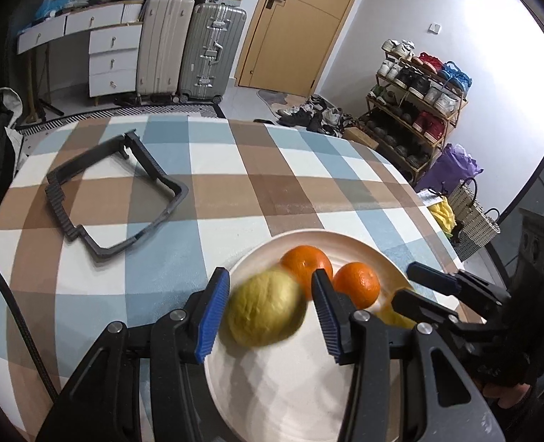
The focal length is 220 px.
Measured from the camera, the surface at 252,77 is 1.97 m away.
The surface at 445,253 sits 0.34 m from the camera.
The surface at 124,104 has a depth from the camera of 1.22 m.
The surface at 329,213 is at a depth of 0.29 m.
